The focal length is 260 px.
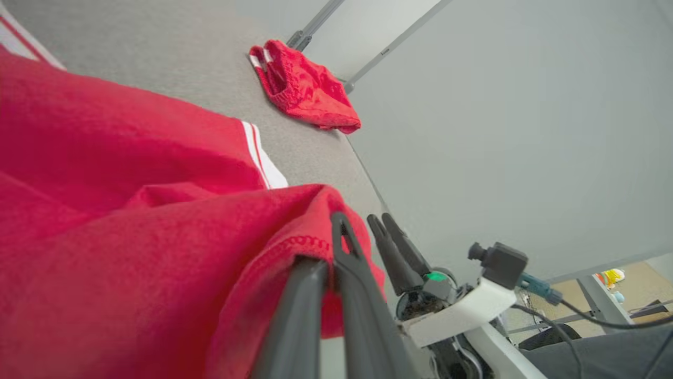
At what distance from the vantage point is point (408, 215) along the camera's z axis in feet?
3.833

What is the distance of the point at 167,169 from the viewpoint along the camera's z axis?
0.150m

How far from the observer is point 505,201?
97.1cm

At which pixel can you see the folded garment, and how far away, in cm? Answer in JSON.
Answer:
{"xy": [303, 87], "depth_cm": 38.9}

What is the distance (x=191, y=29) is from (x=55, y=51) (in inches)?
6.42

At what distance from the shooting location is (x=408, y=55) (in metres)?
1.063

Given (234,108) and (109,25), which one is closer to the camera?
(109,25)

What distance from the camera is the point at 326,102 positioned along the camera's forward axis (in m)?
0.444

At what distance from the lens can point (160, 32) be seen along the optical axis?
248mm

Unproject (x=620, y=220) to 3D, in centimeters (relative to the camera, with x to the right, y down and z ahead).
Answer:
(92.8, 12.3, 79.5)

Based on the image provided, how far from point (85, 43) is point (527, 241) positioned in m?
1.231

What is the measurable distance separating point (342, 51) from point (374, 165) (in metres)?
0.633

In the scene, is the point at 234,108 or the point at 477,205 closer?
the point at 234,108

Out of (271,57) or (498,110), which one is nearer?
(271,57)

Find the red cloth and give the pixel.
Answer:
[157, 236]

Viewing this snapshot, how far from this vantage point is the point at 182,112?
0.562 ft

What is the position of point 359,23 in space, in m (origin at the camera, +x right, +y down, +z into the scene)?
(0.114, -0.733, 1.182)

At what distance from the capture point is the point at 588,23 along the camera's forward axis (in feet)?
2.495

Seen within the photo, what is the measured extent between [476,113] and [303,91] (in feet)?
2.740
